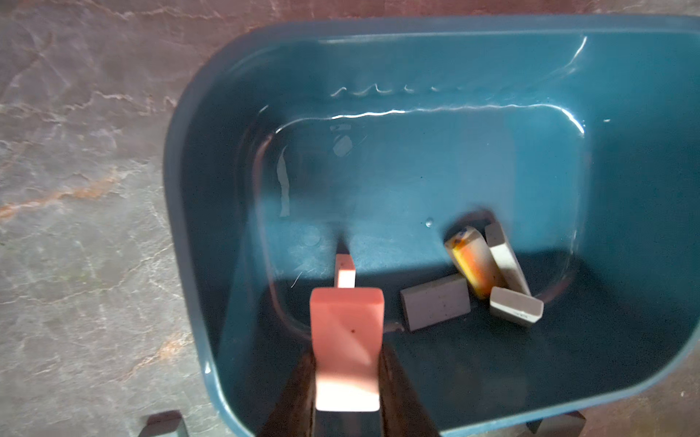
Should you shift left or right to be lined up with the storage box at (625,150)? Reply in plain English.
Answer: Right, as far as I can tell.
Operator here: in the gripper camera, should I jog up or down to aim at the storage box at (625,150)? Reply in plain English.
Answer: Go up.
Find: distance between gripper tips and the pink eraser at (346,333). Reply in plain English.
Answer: The gap is 1.7 centimeters.
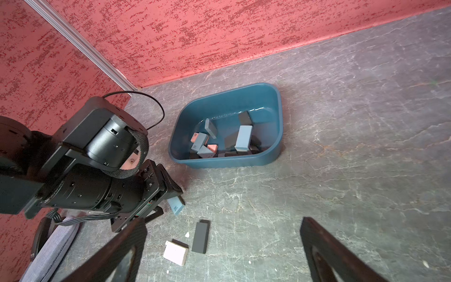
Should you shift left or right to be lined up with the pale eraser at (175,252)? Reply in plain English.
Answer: Left, as far as I can tell.
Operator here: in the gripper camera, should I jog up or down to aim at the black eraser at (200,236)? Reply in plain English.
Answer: Go down.
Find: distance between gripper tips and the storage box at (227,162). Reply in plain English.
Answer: The gap is 20.0 centimeters.
